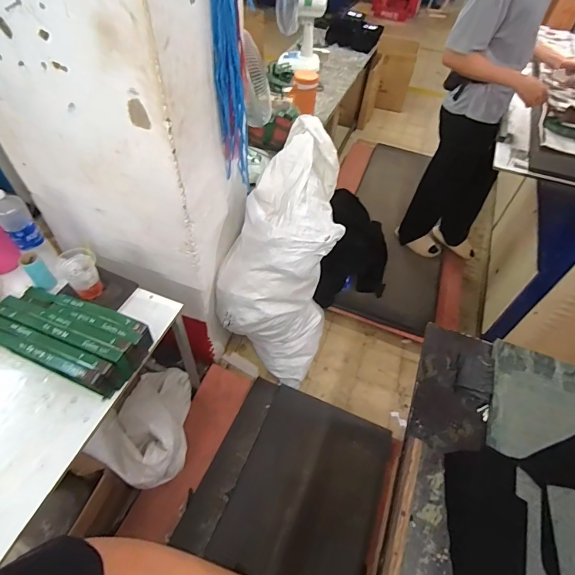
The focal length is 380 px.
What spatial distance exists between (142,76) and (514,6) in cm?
120.0

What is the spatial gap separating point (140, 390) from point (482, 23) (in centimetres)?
186.6

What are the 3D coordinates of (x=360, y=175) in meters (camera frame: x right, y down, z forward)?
(0.517, -0.801, 2.629)

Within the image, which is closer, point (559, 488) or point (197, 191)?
point (559, 488)

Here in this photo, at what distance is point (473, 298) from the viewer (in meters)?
2.222

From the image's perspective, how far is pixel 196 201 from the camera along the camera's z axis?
1.171m

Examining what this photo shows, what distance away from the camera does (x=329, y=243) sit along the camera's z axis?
4.356 ft

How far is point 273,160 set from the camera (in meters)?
1.276

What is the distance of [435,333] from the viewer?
86.6 centimetres

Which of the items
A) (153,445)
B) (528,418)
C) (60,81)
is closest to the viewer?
(528,418)

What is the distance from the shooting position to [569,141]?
1352mm

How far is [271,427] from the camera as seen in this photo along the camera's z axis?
63.14 inches

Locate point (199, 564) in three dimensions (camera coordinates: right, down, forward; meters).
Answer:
(-0.089, 0.279, 0.400)

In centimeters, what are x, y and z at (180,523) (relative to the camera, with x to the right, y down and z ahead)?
(-37.8, 82.6, 138.3)

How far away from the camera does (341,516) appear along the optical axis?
145.6 centimetres

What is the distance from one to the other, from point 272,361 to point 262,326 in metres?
0.334

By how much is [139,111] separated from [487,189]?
1.640m

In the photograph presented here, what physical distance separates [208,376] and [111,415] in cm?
41.1

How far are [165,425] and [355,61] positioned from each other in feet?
7.719

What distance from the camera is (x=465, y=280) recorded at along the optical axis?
2.340 m

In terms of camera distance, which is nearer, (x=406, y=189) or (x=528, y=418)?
(x=528, y=418)

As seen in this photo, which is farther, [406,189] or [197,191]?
[406,189]

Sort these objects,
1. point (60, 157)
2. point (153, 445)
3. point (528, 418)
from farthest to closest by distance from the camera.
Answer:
point (153, 445) > point (60, 157) > point (528, 418)
